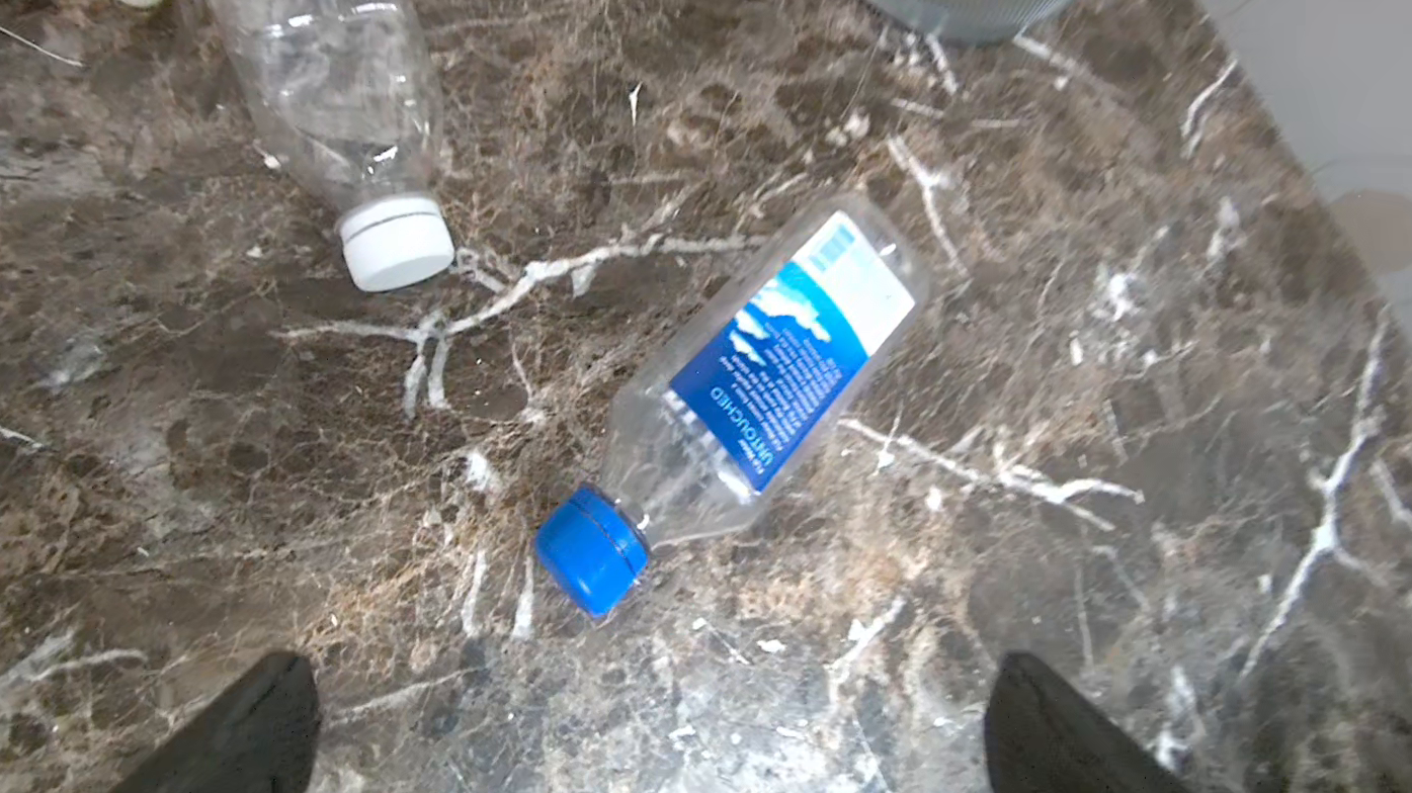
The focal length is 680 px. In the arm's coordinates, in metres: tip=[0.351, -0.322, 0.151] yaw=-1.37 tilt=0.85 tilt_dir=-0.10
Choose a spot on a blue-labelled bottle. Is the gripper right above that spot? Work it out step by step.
Blue-labelled bottle: pixel (779, 353)
Where the gripper would land: (507, 620)
Offset right in the image ≈ 0.070 m
Offset up in the image ≈ 0.074 m
Image right, in the arm's axes = (cos(yaw), sin(yaw)) = (cos(-1.37), sin(-1.37)) = (0.199, -0.980)
Image up, in the arm's axes = (-sin(yaw), cos(yaw)) = (0.980, 0.199)
Move = offset right × image right + offset up × image up = 0.070 × (0.199, -0.980) + 0.074 × (0.980, 0.199) = (0.086, -0.054) m
Target = tip + move = (0.351, -0.322) + (0.086, -0.054) = (0.437, -0.376) m
Distance to move = √(0.086² + (-0.054)²) = 0.102 m
Lined up (within 0.02 m)? 0.102 ≥ 0.02, so no
